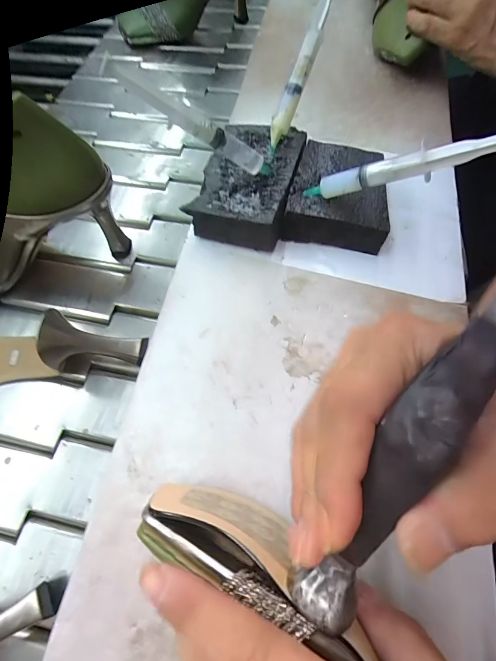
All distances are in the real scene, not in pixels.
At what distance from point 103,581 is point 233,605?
0.410 ft

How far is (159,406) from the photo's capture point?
25.3cm

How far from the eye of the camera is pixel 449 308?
289 millimetres

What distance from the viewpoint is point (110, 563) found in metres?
0.213

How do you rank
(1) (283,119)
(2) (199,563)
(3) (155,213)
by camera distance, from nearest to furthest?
(2) (199,563), (1) (283,119), (3) (155,213)

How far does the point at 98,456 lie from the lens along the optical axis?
294 mm

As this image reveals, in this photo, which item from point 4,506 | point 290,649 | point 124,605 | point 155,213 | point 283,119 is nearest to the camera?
point 290,649

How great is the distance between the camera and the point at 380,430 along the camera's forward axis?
0.122 metres

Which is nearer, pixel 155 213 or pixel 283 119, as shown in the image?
pixel 283 119

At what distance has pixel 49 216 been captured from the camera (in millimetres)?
310

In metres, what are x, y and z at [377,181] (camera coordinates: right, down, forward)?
(0.098, -0.113, 0.264)

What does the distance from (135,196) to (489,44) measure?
1.365ft

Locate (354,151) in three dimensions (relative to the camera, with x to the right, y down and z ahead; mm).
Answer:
(100, -168, 325)

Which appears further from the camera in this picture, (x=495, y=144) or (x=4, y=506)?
(x=4, y=506)

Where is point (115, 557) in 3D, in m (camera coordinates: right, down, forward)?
(-0.082, 0.140, 0.214)

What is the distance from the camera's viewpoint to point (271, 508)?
221mm

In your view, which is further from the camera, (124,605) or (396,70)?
(396,70)

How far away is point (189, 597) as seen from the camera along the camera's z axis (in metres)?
0.128

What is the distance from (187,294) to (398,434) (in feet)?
0.715

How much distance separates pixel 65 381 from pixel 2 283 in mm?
130

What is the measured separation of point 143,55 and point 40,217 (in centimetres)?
46.2

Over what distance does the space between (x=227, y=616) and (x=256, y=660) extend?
15mm

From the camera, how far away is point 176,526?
0.160m
